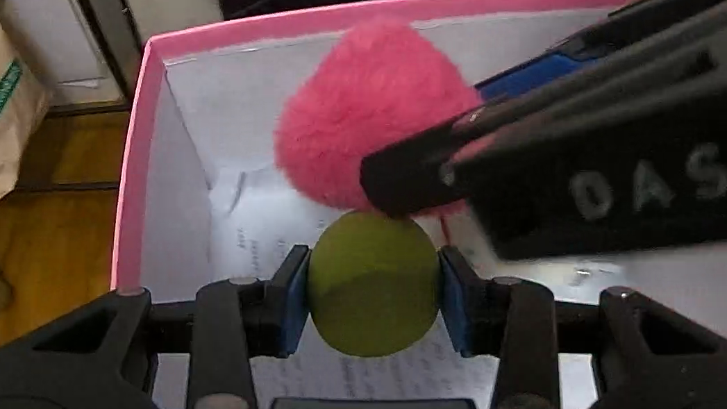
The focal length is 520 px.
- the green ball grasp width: 0.034 m
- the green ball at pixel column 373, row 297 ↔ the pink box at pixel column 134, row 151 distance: 0.086 m
